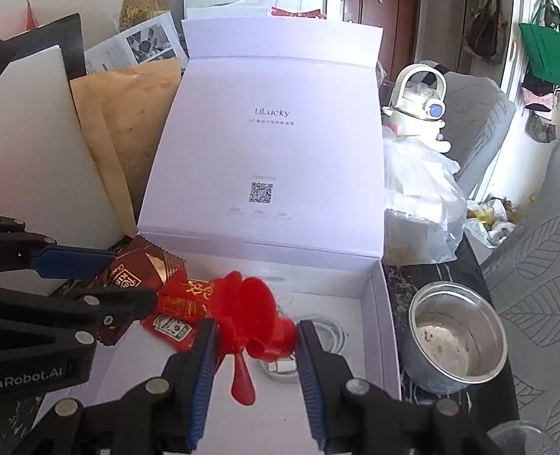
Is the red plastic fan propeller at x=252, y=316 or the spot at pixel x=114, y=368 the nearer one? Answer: The red plastic fan propeller at x=252, y=316
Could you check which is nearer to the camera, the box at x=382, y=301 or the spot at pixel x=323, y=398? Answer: The spot at pixel x=323, y=398
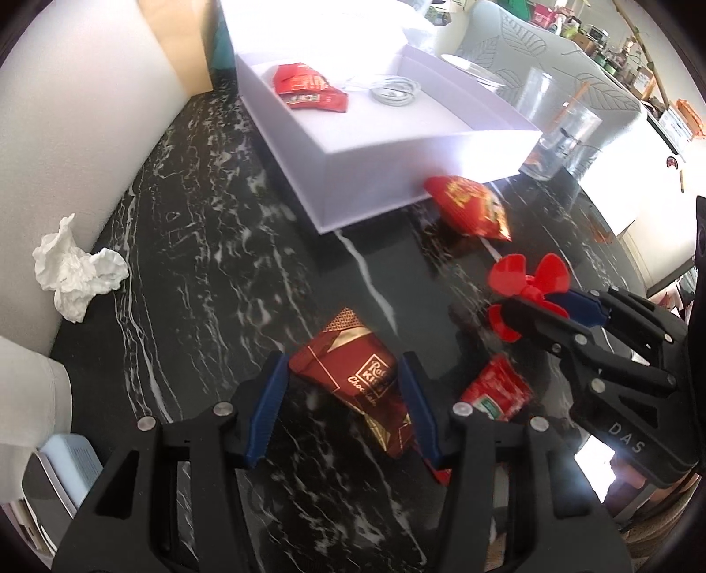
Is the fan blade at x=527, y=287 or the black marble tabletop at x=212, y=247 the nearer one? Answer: The fan blade
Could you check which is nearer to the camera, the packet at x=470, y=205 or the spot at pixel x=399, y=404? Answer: The spot at pixel x=399, y=404
